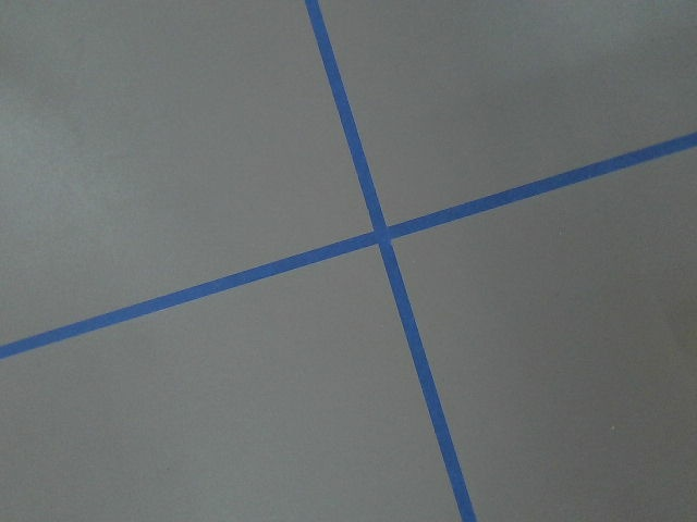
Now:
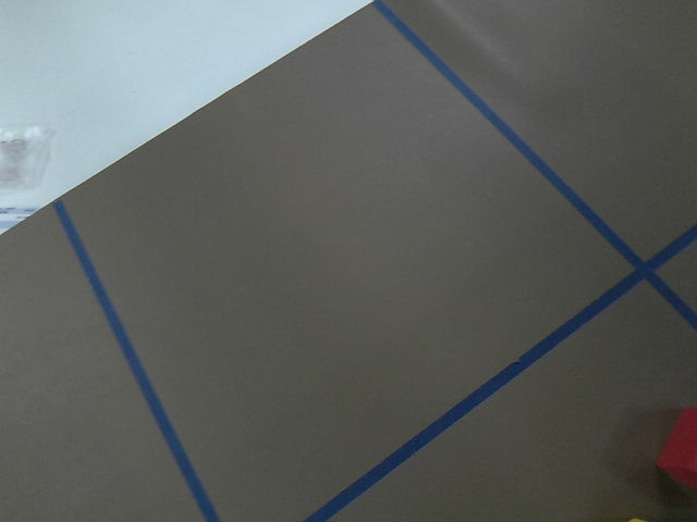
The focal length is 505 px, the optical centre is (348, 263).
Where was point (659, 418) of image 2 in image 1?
out of view
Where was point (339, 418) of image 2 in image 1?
[514, 125]
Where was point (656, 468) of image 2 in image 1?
out of view
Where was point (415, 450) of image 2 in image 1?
[585, 179]
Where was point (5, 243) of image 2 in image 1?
out of view
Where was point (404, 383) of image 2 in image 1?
[595, 111]
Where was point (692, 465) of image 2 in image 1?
out of view
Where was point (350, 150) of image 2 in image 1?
out of view
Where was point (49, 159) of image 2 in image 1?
out of view
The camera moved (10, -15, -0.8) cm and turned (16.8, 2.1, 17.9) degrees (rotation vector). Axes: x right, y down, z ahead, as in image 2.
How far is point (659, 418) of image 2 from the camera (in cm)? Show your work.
In image 1: out of view, so can't triangulate
Estimated depth ≈ 39.0 cm
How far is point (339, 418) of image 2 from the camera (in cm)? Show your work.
In image 1: (514, 125)
Lens distortion: small
Corrected for the turn = (514, 125) rotated by (-16.8, -2.1, -17.9) degrees = (461, 236)
Shift in y = 236 - 418 = -182 px
Pixels from centre = 236 - 263 = -27 px
Depth = (focal length · move down - pixels from centre · move ahead) / shift = (505 · (-15) - (-27) · (-0.8)) / (-182) = (-7575 - 21.6) / (-182) = -7596.6 / (-182) = 41.7 cm
